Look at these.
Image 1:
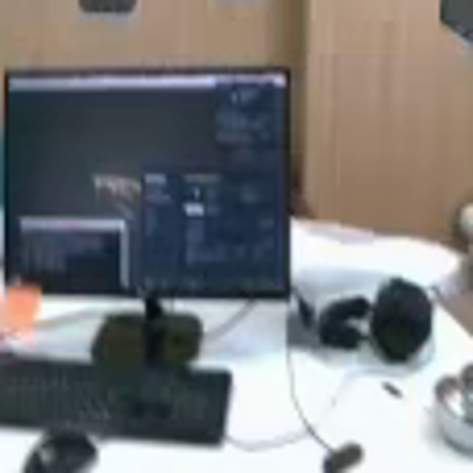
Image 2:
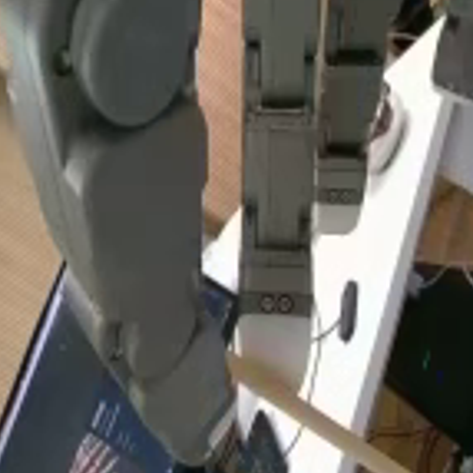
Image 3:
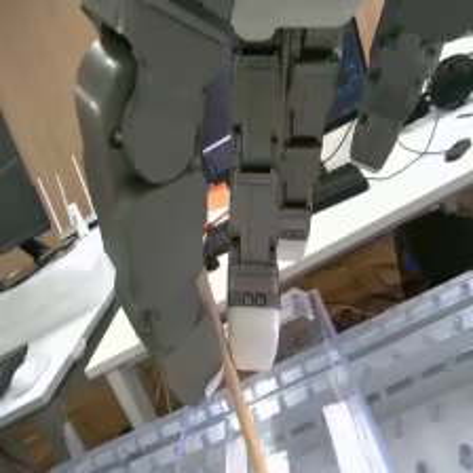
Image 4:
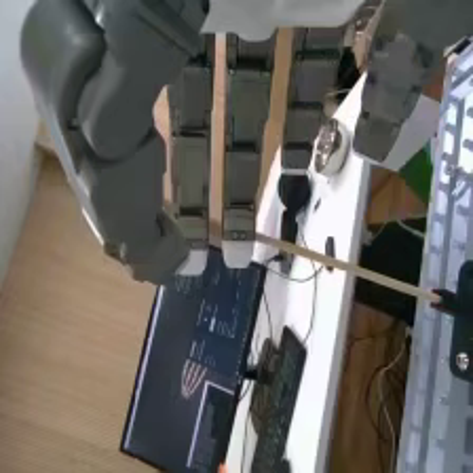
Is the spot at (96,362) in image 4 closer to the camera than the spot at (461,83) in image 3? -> no
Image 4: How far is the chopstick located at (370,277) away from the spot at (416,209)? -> 1495 mm
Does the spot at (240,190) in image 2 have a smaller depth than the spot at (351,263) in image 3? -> no
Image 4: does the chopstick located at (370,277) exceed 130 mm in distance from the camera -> yes
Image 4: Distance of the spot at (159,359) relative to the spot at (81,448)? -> 2027 mm
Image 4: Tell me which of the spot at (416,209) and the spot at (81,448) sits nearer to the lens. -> the spot at (416,209)
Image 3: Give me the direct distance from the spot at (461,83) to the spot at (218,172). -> 688 mm
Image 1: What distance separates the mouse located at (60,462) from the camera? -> 785 mm
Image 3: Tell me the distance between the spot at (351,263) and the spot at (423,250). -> 965 mm
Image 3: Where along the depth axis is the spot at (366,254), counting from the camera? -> 1774 mm
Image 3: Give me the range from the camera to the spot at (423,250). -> 827 mm
